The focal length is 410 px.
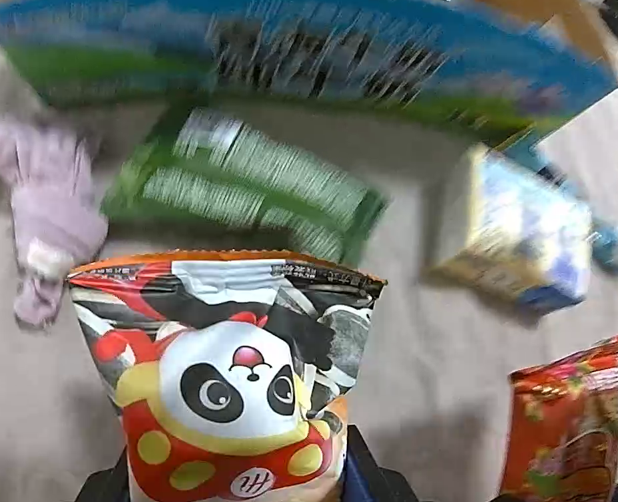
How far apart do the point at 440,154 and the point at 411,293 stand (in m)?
0.104

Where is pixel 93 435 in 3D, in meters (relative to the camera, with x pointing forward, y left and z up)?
(0.191, 0.124, -0.103)

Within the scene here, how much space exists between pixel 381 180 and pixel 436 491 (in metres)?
0.203

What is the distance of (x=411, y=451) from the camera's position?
0.221 m

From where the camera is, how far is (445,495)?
0.708 feet

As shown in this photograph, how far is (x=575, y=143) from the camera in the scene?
1.103 feet

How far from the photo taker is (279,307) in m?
0.098

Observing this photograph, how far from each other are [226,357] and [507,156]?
0.272m

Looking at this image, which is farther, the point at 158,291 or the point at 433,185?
the point at 433,185

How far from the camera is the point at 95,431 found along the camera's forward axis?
0.192m

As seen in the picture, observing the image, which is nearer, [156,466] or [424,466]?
[156,466]

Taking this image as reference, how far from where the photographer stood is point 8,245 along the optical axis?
8.30 inches

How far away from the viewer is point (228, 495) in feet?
0.275

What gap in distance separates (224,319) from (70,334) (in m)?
0.167

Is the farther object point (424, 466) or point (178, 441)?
point (424, 466)

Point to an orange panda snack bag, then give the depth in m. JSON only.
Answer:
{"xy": [234, 407], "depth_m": 0.086}

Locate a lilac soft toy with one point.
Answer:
[48, 208]

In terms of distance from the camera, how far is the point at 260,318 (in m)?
0.095

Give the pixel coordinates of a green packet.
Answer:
(248, 188)

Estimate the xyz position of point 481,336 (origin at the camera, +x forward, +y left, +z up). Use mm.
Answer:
(254, -119, -53)
